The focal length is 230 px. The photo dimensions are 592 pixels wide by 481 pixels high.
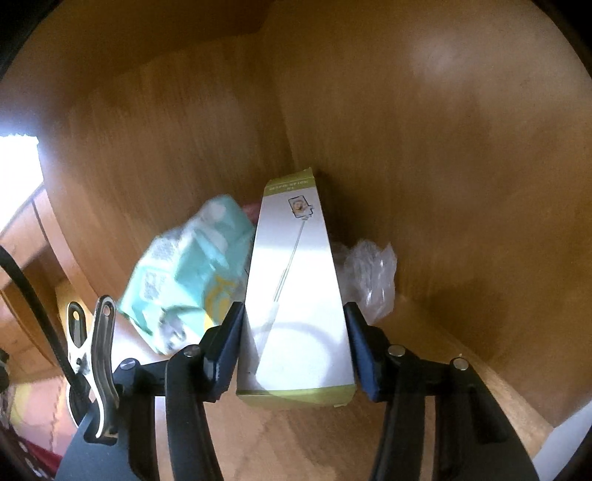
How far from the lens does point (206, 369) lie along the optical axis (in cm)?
7.1

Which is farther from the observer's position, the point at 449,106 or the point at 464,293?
the point at 464,293

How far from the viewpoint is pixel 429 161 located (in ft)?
0.35

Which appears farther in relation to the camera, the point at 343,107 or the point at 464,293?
the point at 343,107

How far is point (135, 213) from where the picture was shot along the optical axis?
0.24 m

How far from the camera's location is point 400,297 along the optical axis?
17.5cm

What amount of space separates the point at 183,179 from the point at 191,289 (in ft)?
0.61

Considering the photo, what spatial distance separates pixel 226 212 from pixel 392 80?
5.80 inches

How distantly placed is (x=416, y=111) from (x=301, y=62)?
0.473 ft

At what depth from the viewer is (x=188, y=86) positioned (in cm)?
20.6

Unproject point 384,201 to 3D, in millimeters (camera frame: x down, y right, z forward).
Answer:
(-34, 72, 164)

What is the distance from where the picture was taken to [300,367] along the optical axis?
0.09 metres

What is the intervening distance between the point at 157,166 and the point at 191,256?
0.18 meters

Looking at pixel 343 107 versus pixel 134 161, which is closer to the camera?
pixel 343 107

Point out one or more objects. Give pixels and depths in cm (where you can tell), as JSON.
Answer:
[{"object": "teal pack", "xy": [189, 269], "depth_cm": 12.9}, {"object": "clear plastic wrapper", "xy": [370, 273]}]

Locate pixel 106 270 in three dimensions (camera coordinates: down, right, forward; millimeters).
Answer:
(37, -279, 253)

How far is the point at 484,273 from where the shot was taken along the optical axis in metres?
0.09

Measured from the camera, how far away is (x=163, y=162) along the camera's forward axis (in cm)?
23.6
